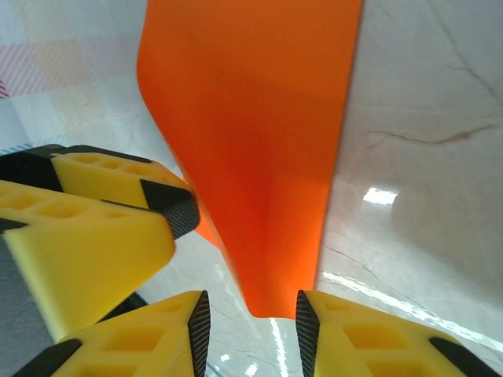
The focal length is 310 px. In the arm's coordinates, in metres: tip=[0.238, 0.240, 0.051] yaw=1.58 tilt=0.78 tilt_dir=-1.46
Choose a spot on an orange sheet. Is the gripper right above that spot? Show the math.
Orange sheet: pixel (244, 78)
Where the gripper would land: (330, 239)
Error right in the image ~ -0.044 m
Error up in the image ~ 0.054 m
Image right, in the arm's axes = (cos(yaw), sin(yaw)) = (cos(1.58), sin(1.58)) = (-0.009, 1.000)
Image up, in the arm's axes = (-sin(yaw), cos(yaw)) = (-1.000, -0.009)
Move = error right * image right + error up * image up = -0.044 * (-0.009, 1.000) + 0.054 * (-1.000, -0.009) = (-0.054, -0.044) m
New position = tip + move = (0.238, 0.240) + (-0.054, -0.044) = (0.184, 0.196) m
Length of the move = sqrt((-0.054)**2 + (-0.044)**2) = 0.070 m
Lined up (within 0.02 m)? 0.070 >= 0.02, so no
